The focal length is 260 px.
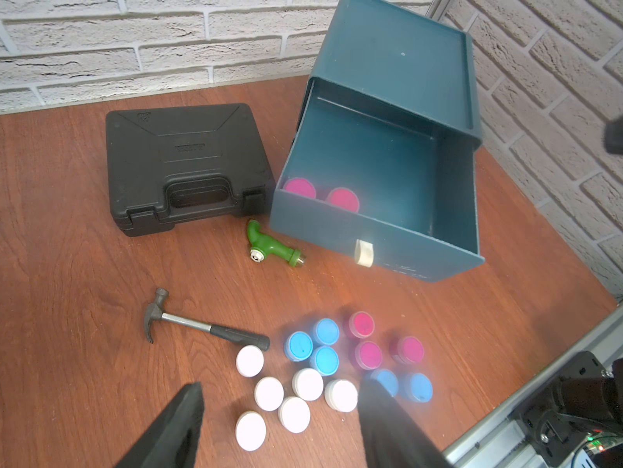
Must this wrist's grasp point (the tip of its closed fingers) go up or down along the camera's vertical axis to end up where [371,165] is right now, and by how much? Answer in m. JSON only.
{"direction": "up", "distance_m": 0.132}

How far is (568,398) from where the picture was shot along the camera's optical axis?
403mm

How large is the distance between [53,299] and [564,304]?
0.838 metres

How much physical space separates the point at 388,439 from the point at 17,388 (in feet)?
1.401

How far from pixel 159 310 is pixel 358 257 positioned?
0.269 meters

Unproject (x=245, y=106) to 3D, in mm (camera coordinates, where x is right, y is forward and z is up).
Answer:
(-119, 456, 209)

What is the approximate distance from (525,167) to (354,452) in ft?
2.267

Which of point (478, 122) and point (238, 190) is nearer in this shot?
point (478, 122)

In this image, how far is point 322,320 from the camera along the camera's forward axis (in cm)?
36.6

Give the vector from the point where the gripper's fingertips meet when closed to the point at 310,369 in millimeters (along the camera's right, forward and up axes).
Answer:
(8, 243, -111)

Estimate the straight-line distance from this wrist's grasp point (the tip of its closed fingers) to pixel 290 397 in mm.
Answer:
271

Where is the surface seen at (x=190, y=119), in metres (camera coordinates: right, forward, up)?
(-0.201, 0.416, 0.176)

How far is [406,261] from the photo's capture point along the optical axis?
0.845ft

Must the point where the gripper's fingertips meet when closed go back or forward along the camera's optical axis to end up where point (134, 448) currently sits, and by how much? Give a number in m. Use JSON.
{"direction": "back", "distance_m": 0.035}

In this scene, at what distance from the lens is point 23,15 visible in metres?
0.356

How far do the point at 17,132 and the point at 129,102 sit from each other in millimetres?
184

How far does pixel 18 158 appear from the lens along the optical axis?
379 millimetres

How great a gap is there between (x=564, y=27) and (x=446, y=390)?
2.179ft

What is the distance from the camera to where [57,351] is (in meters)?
0.289

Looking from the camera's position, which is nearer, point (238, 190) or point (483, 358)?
point (238, 190)

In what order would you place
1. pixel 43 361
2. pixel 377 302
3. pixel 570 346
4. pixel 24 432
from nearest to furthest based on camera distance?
pixel 24 432, pixel 43 361, pixel 377 302, pixel 570 346

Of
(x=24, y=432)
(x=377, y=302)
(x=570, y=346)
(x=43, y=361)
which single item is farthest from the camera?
(x=570, y=346)

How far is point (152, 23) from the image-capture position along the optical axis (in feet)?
1.454

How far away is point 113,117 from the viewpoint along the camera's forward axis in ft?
1.245

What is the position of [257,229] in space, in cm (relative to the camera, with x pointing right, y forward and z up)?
(-8.8, 40.9, 0.5)

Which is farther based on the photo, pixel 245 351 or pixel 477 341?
pixel 477 341

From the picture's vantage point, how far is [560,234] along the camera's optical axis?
2.166ft
